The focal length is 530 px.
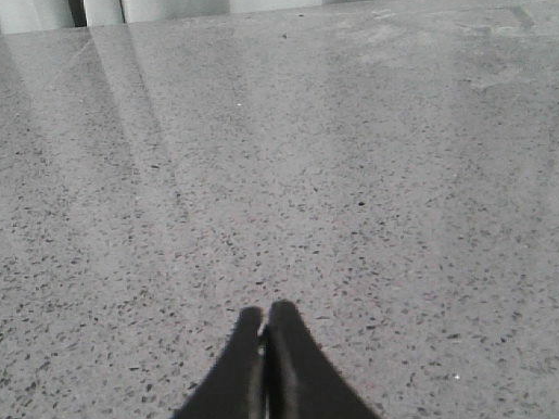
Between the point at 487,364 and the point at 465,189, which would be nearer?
the point at 487,364

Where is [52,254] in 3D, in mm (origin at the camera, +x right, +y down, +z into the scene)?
(-106, 21, 250)

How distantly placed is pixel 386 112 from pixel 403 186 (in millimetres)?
93

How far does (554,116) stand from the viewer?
0.327 meters

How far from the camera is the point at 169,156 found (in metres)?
0.325

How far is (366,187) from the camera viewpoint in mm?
278

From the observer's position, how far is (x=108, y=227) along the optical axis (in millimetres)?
266

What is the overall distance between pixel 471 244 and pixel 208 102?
22.9 cm

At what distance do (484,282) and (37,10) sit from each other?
58.2cm

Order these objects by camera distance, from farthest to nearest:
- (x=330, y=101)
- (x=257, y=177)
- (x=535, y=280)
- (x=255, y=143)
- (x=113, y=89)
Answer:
1. (x=113, y=89)
2. (x=330, y=101)
3. (x=255, y=143)
4. (x=257, y=177)
5. (x=535, y=280)

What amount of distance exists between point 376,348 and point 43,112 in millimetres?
324

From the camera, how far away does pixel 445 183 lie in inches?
10.83

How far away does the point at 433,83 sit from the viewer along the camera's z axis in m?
0.389

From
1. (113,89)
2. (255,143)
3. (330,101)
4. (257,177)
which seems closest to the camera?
(257,177)

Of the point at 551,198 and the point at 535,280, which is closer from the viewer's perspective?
the point at 535,280

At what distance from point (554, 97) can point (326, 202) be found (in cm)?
18.7

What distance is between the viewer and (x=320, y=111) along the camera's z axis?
1.192 ft

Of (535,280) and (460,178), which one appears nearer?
(535,280)

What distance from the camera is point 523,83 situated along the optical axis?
0.373m

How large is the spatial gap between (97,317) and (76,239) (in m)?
0.060

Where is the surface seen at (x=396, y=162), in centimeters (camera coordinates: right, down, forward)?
(6.5, -2.6, 29.7)

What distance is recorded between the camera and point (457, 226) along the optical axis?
245mm

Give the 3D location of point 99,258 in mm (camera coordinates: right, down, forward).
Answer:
(-83, 23, 244)
